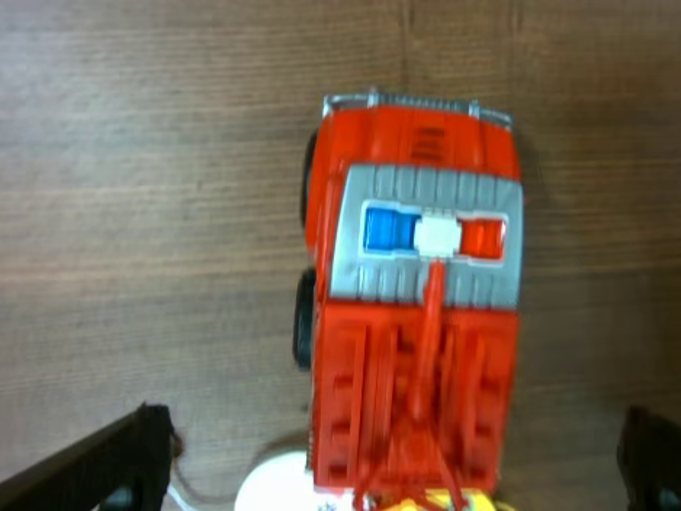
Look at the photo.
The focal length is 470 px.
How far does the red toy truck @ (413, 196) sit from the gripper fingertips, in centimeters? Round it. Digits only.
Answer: 5
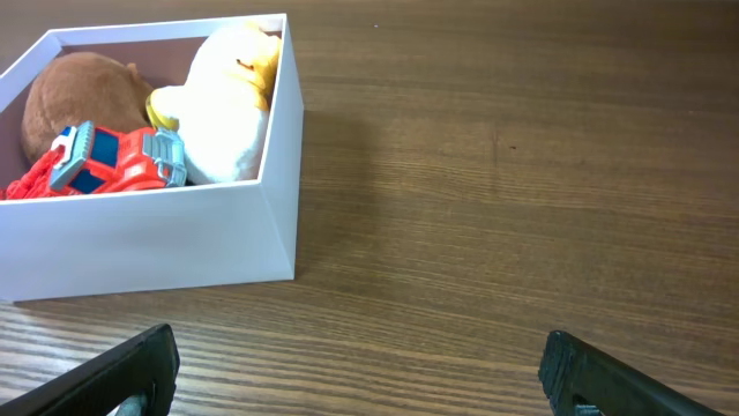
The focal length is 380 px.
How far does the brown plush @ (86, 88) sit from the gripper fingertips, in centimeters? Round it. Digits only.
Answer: 28
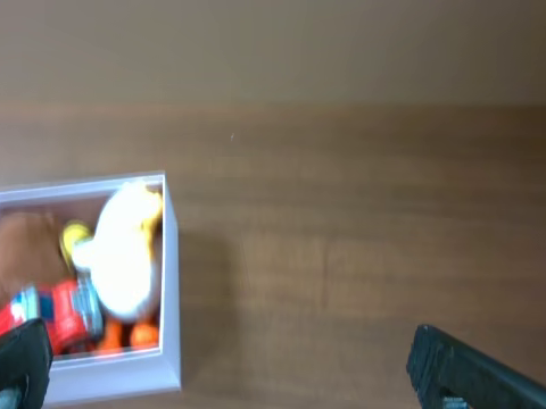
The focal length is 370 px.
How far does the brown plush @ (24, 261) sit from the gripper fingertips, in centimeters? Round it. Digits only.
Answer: 32
